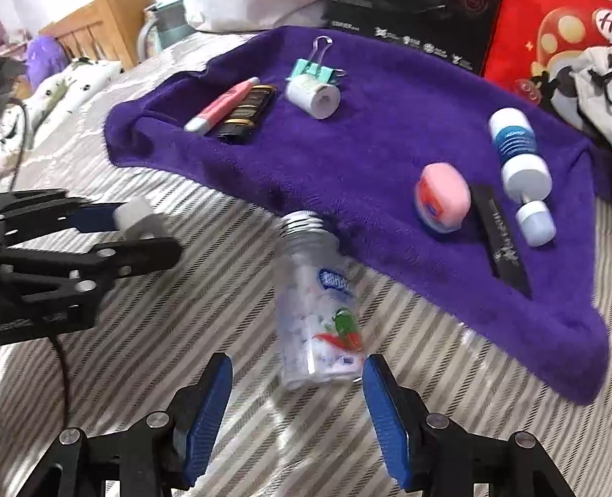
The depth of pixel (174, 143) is 7.5 inches.
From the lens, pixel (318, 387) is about 5.3 inches away.
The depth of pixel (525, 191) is 6.7 inches.
